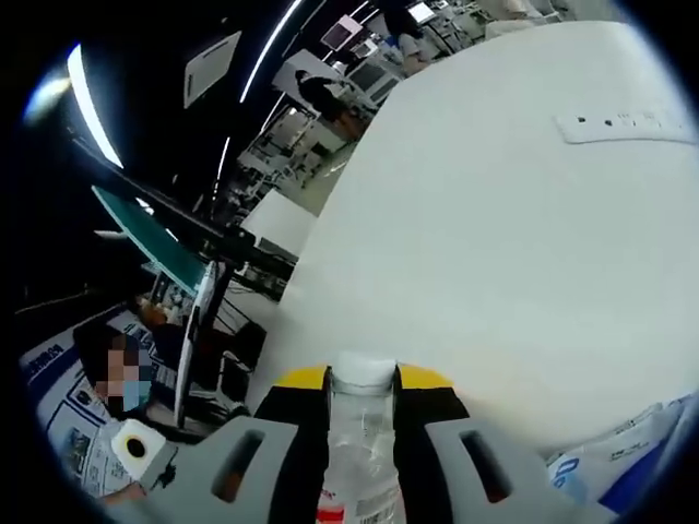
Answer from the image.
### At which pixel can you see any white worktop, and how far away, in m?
[492, 218], 0.17 metres

